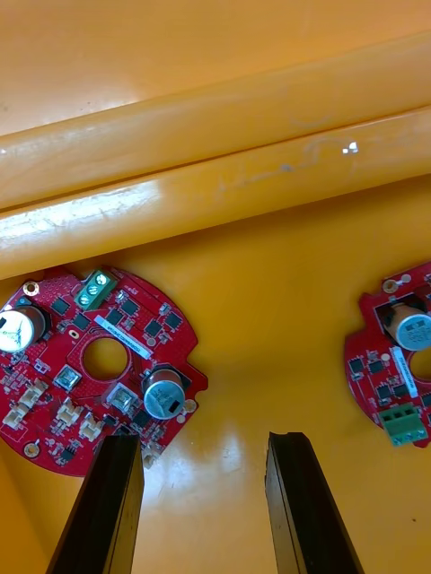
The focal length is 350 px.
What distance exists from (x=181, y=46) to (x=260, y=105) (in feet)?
0.251

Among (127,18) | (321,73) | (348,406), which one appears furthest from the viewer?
(348,406)

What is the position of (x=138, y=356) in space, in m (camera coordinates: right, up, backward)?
(-0.029, -0.034, -0.153)

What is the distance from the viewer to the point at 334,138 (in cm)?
8.0

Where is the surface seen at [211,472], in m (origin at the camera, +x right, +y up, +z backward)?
(0.002, -0.096, -0.173)

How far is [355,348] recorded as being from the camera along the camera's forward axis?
159mm

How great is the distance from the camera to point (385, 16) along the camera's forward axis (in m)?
0.134

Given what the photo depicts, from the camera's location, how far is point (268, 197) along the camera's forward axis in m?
0.083

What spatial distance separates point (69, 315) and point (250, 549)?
157mm

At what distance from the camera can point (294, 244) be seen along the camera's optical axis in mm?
150

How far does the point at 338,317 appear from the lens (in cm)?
15.8

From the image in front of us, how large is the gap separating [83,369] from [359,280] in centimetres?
12.5

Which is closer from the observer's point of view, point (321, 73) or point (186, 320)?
point (321, 73)

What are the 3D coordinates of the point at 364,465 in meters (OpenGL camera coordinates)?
(0.079, -0.094, -0.176)

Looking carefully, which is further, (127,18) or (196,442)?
(196,442)

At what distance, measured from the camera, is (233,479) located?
0.573ft

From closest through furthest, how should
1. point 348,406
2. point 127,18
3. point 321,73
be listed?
point 321,73 → point 127,18 → point 348,406

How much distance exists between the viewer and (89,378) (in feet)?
0.488

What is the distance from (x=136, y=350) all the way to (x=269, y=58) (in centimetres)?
12.9

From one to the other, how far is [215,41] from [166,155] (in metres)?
0.083

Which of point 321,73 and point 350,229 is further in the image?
point 350,229

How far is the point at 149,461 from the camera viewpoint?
0.500ft
